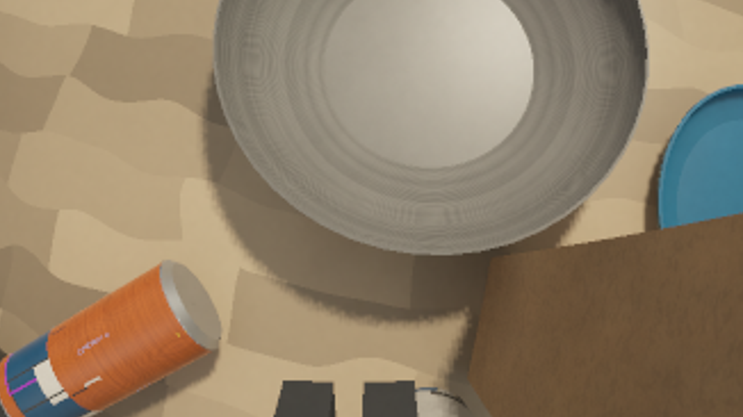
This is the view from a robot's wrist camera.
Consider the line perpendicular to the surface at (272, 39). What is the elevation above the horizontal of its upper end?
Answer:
about 49 deg
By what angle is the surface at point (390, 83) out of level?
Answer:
about 0 deg
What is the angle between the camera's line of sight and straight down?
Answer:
about 7 deg
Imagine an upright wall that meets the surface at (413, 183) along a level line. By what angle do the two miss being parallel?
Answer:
about 58 deg
